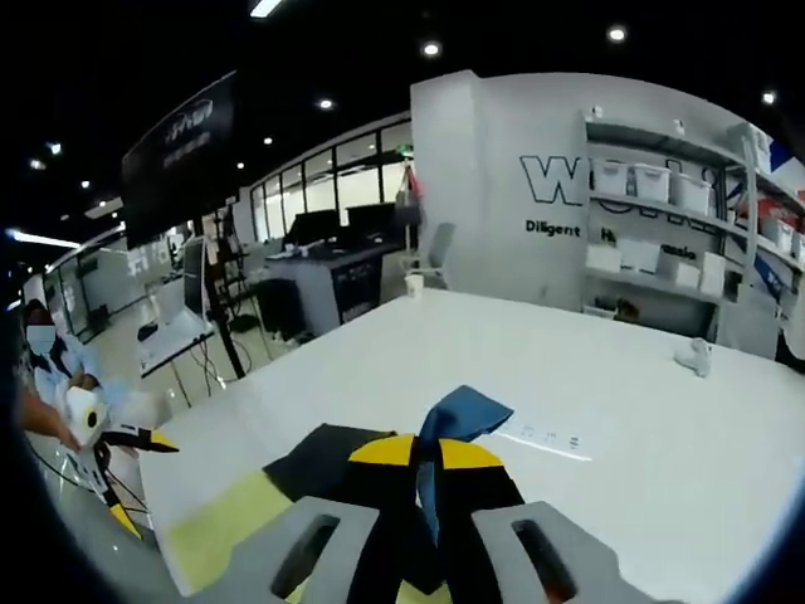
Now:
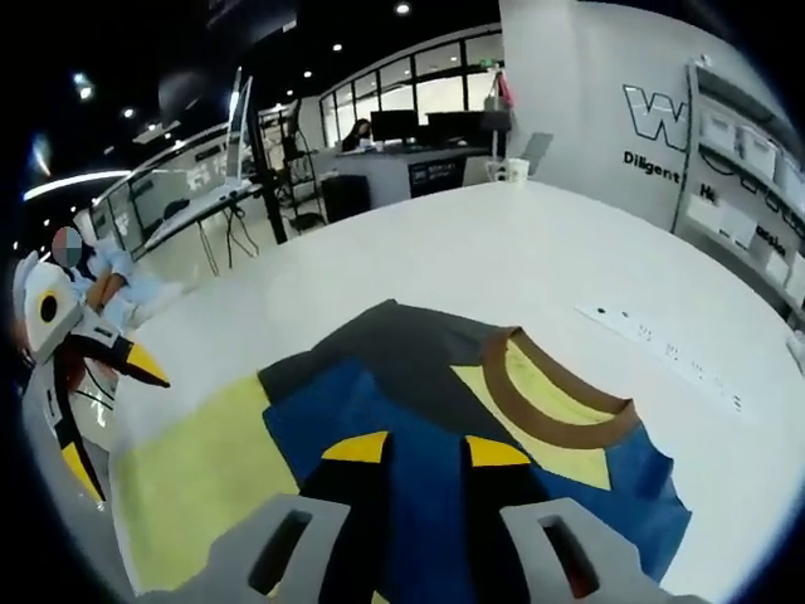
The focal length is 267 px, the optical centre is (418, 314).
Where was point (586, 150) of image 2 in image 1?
[491, 228]
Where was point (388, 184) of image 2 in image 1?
[314, 289]
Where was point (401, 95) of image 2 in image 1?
[324, 184]
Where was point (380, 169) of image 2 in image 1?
[307, 274]
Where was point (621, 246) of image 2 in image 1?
[489, 345]
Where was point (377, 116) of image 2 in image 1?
[302, 218]
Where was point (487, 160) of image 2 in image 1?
[401, 255]
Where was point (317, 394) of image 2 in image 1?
[297, 475]
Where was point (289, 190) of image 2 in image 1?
[225, 289]
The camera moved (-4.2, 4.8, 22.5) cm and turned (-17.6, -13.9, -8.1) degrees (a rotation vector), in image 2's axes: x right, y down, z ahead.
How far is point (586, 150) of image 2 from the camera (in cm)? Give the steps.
Same point in image 1: (491, 228)
Lens distortion: too large to triangulate
Estimated depth: about 162.7 cm
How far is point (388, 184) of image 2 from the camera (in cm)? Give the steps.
Same point in image 1: (314, 289)
Lens distortion: too large to triangulate
Estimated depth: about 203.3 cm
